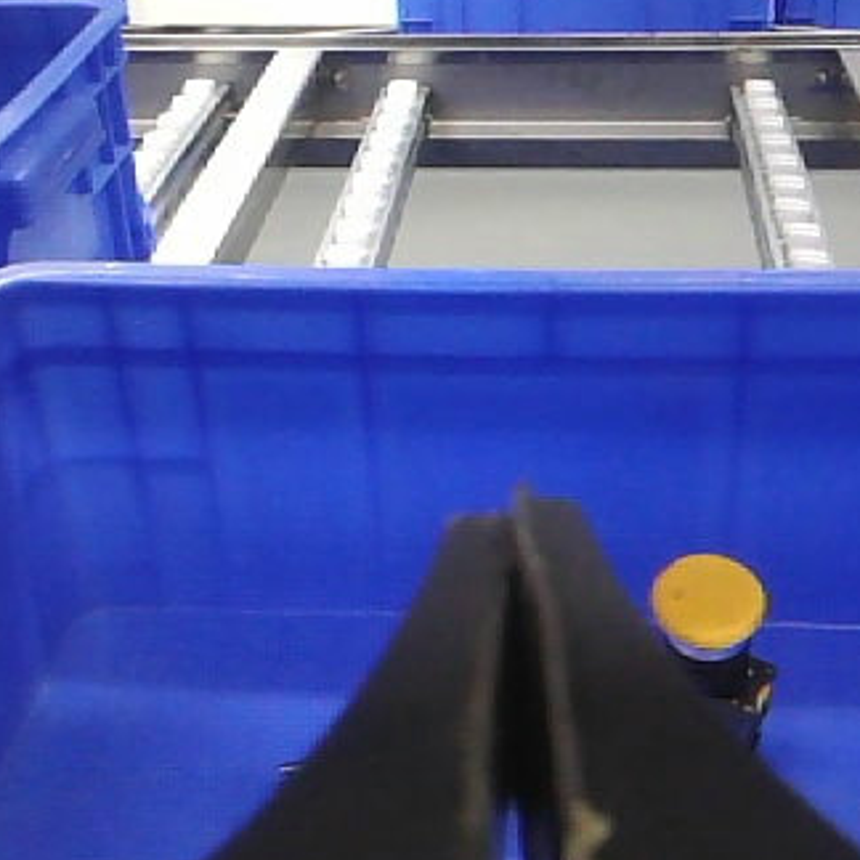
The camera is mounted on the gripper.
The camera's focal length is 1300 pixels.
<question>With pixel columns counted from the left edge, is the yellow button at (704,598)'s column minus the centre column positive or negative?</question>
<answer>Positive.</answer>
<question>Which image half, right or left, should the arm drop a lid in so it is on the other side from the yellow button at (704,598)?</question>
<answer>Left.</answer>
